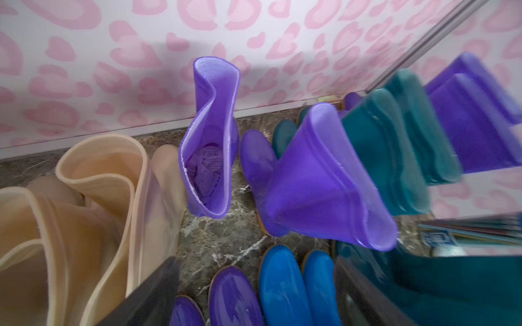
sideways offset of the purple rain boot at (x=314, y=190) from fingertips: 7.7 centimetres right
forward reach from fingertips to the purple rain boot at (x=314, y=190): 13.2 centimetres
